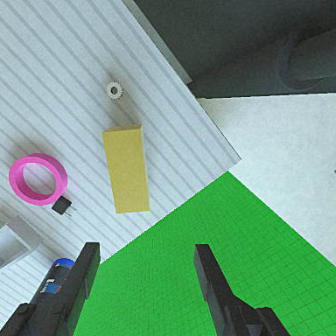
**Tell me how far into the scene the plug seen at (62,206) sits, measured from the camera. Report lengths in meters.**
0.363m.

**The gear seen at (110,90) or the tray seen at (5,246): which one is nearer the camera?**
The gear is closer.

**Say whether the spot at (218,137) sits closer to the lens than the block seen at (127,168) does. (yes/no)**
no

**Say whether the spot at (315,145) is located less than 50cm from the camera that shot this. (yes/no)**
no

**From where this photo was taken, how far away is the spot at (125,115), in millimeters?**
Depth: 337mm.

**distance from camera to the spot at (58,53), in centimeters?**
Depth: 29.5cm.

